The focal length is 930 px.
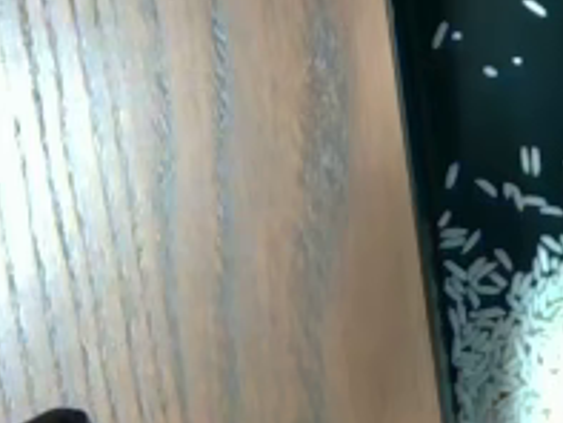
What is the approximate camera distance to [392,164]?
0.23 meters

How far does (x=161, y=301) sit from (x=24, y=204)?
0.122ft

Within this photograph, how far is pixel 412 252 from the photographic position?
0.761 ft

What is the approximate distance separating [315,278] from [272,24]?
62 millimetres

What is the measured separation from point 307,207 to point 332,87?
30 mm

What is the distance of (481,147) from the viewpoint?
224 mm

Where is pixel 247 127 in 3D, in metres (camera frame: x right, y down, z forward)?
(-0.007, -0.020, 0.228)

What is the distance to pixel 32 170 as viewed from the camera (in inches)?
9.07

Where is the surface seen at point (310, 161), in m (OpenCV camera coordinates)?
(0.007, -0.012, 0.229)

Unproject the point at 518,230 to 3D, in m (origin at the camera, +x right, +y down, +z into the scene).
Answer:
(0.059, 0.005, 0.228)

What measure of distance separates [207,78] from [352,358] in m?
0.08

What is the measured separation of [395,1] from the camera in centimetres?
21.0

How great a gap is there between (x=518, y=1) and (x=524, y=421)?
0.351ft

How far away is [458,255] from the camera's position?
0.752 feet

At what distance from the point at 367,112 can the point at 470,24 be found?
0.03m

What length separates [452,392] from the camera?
0.770 feet

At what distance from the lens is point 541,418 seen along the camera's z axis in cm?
23.6

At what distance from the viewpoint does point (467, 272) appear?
0.23 metres
